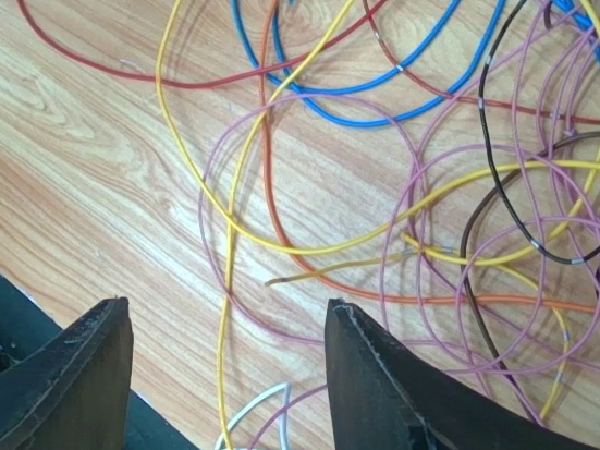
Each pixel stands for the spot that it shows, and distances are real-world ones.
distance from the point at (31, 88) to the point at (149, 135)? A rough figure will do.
roughly 8 cm

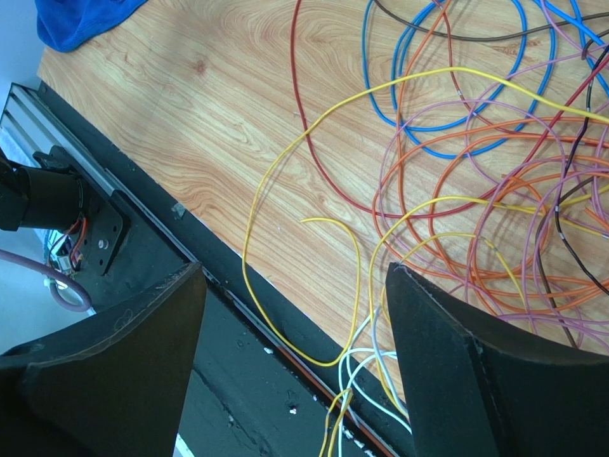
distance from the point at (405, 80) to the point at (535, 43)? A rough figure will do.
roughly 7 cm

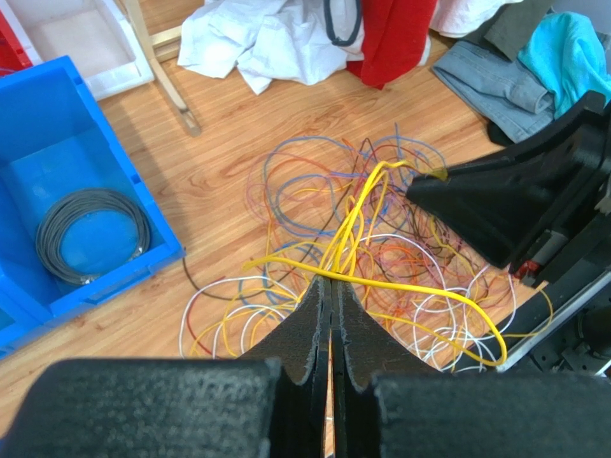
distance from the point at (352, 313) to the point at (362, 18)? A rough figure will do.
roughly 41 cm

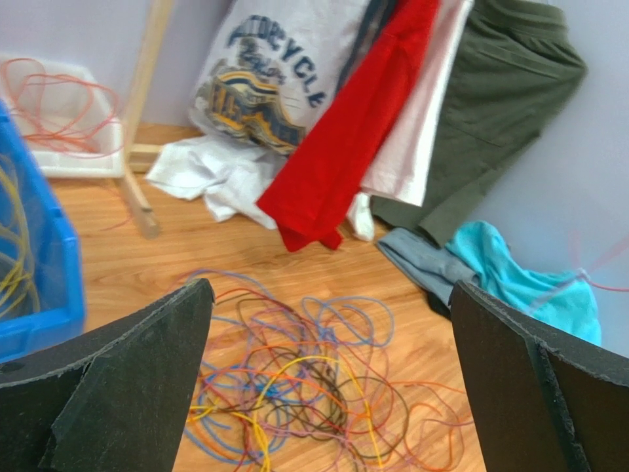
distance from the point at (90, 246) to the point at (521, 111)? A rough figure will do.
roughly 70 cm

